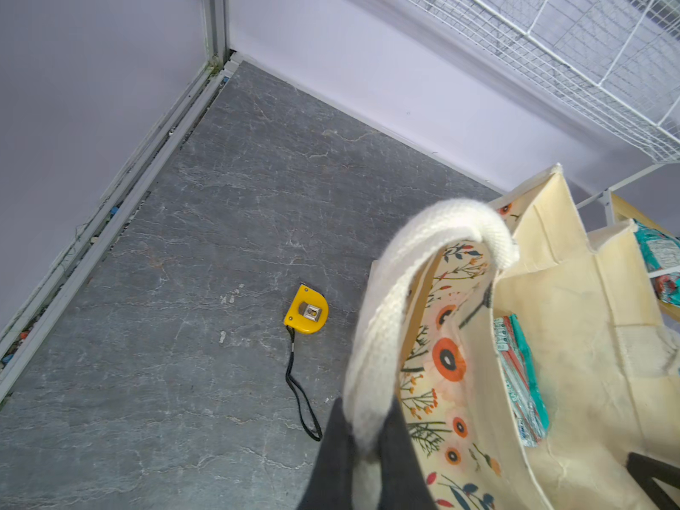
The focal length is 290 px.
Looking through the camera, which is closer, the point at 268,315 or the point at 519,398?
the point at 519,398

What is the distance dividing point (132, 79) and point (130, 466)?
18.08 inches

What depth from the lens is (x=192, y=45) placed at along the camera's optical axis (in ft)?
1.719

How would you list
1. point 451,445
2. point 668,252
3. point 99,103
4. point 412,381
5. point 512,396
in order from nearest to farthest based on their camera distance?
point 451,445 → point 412,381 → point 512,396 → point 99,103 → point 668,252

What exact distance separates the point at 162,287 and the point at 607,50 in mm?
748

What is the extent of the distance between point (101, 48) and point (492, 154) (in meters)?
0.699

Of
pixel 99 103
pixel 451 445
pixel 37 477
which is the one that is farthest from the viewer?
pixel 99 103

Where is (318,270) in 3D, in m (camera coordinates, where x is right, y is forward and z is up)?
(-0.032, 0.466, -0.023)

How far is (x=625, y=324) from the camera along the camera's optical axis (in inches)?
9.28

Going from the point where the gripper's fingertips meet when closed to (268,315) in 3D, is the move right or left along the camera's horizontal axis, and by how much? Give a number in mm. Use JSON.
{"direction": "left", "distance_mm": 106}

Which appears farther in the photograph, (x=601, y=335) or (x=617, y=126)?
(x=617, y=126)

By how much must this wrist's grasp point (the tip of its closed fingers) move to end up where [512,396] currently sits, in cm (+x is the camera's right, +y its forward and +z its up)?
(16.9, 18.6, -8.5)

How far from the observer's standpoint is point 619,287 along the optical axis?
9.39 inches

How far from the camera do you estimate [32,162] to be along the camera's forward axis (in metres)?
0.332

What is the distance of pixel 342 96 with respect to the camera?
0.615 meters

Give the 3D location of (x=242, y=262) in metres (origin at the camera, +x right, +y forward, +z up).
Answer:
(-0.143, 0.436, -0.011)

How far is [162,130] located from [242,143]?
0.429 feet

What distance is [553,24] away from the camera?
0.419 m

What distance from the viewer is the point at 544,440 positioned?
278mm

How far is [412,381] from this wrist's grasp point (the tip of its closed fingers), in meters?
0.157

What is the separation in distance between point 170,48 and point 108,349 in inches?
16.89

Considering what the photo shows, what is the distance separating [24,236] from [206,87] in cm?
35.0

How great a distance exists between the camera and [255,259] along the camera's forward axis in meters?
0.443

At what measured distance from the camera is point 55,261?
40.6 centimetres

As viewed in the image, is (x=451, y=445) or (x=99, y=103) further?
(x=99, y=103)

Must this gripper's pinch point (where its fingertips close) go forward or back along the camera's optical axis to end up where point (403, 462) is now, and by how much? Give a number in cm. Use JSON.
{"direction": "back", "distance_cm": 3.2}

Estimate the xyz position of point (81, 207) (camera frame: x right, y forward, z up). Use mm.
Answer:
(-353, 418, 61)
